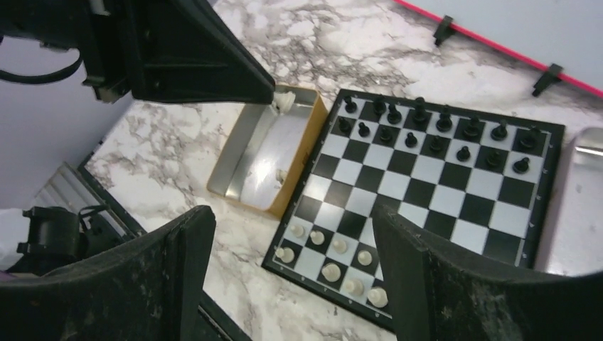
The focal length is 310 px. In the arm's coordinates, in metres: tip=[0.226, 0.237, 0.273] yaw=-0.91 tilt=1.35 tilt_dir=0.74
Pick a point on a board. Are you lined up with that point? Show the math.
Board: pixel (473, 202)
Spot straight below the gripper: (371, 276)
Error right in the picture ≈ 0.122 m
Error up in the picture ≈ 0.072 m
Picture right, in the arm's axes = (cos(yaw), sin(yaw)) = (cos(-0.91), sin(-0.91)) = (0.614, -0.790)
Picture up, in the arm's axes = (-sin(yaw), cos(yaw)) = (0.790, 0.614)
Move = error right · picture right + error up · picture up = 0.122 · (0.614, -0.790) + 0.072 · (0.790, 0.614) = (0.132, -0.052) m
Goal = tip + move = (0.226, 0.237) + (0.132, -0.052) = (0.358, 0.185) m
Distance to move = √(0.132² + (-0.052)²) = 0.142 m
Lined up (within 0.02 m)? 0.142 ≥ 0.02, so no
